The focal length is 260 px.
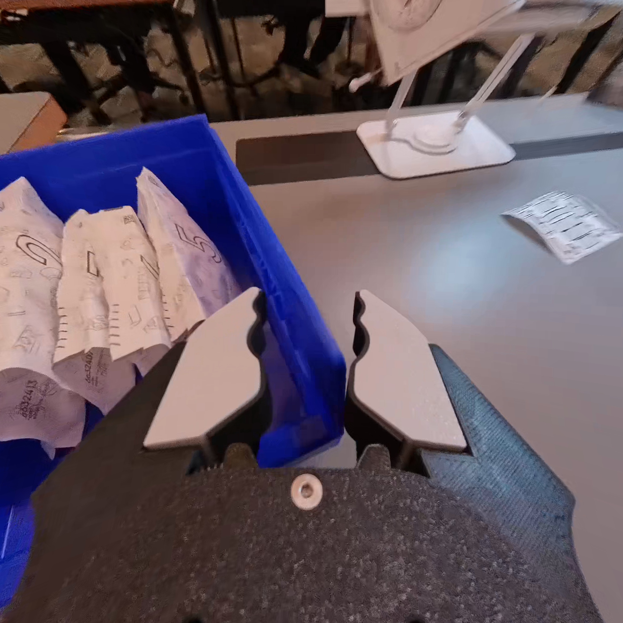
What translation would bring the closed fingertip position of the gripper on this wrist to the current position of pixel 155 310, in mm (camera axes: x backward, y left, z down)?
(-10, 90, 9)

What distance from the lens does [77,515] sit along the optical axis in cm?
4.8

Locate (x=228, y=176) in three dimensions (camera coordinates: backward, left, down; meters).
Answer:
(-0.217, 0.069, -0.113)

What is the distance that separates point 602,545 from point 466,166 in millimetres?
454

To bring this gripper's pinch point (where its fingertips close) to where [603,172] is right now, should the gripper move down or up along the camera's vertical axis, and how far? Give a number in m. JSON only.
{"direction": "up", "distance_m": 0.205}

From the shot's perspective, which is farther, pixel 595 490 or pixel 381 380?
pixel 595 490

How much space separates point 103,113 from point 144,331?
2.49 meters

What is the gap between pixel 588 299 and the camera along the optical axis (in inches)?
11.46

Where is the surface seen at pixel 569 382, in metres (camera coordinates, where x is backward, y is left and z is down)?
(-0.245, -0.242, 0.066)

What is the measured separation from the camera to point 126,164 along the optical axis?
241 mm

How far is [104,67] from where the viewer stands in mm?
2367

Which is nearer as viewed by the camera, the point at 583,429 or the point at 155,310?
the point at 155,310

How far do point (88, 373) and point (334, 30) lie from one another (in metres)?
2.42

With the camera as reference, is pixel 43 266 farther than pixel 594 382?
No

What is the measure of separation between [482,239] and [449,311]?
127 millimetres

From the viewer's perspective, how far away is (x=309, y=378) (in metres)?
0.15

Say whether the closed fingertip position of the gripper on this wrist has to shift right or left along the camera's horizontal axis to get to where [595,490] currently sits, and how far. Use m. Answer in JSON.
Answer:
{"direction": "right", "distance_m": 0.222}

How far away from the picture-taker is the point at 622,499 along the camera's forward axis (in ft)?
0.66

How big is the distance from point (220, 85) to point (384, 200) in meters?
2.67

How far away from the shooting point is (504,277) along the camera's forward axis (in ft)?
1.01

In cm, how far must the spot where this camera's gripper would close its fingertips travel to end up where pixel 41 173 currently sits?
26.4

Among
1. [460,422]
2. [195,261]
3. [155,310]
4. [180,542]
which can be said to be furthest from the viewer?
[195,261]

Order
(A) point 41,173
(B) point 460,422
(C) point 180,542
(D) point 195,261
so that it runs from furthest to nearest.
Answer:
(A) point 41,173, (D) point 195,261, (B) point 460,422, (C) point 180,542

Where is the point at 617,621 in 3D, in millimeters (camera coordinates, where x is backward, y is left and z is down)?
(-168, -197, 199)

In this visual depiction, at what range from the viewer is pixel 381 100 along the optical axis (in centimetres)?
176.1

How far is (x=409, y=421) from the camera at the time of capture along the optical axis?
6.6cm

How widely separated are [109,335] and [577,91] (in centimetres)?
341.3
